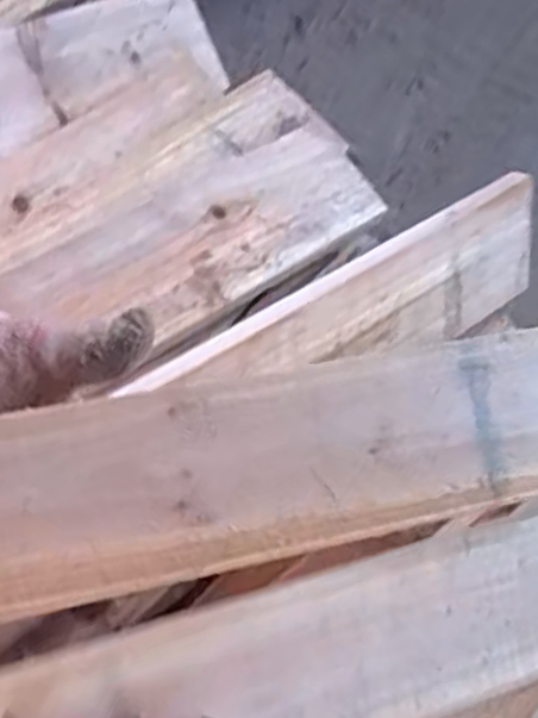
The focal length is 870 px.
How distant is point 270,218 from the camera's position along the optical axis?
23.76 inches

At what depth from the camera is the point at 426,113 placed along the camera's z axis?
1277 millimetres

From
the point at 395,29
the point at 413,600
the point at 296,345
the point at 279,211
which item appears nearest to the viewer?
the point at 413,600

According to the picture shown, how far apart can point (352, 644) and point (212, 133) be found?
0.396 meters

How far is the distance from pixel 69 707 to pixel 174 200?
0.352 m

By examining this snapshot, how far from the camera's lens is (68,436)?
368mm

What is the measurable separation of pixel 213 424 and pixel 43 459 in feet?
0.245

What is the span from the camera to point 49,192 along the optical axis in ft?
1.953

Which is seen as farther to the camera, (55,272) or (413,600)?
(55,272)

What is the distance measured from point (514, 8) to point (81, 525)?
1.189m

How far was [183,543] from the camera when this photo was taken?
36.9 cm

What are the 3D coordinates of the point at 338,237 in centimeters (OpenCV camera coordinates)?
(4.8, -7.8, 62.2)

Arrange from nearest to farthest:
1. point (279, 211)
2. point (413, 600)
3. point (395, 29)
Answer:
point (413, 600) < point (279, 211) < point (395, 29)

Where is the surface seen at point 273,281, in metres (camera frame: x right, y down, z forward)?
(0.003, -0.046, 0.591)

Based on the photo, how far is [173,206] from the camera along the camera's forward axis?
0.589 meters

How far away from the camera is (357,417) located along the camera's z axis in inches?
16.03

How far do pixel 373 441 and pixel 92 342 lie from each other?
0.134 m

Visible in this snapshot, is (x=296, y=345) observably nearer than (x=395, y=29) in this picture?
Yes

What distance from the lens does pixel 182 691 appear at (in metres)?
0.350

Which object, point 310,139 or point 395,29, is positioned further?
point 395,29

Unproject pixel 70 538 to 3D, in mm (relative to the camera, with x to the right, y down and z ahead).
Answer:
(-83, 76, 356)

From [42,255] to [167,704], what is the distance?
0.297 m

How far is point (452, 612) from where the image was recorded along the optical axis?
0.402 metres
